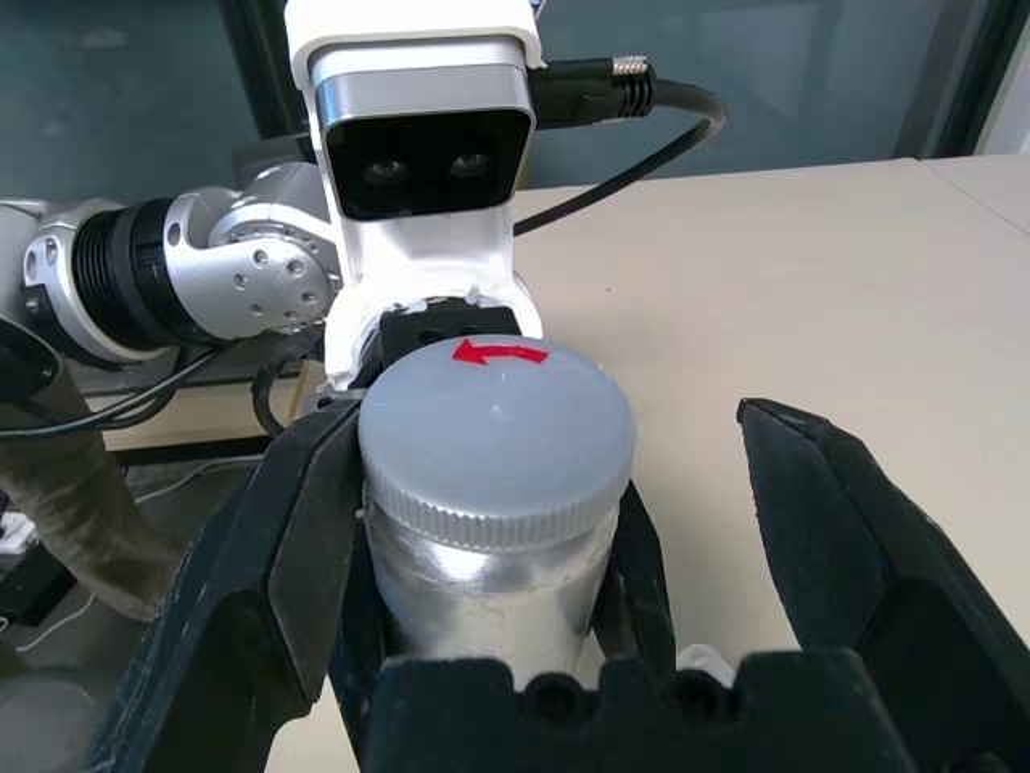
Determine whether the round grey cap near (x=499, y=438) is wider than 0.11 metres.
no
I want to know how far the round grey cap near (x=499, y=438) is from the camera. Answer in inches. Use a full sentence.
From where the picture was taken, the round grey cap near (x=499, y=438) is about 4.4 inches away.
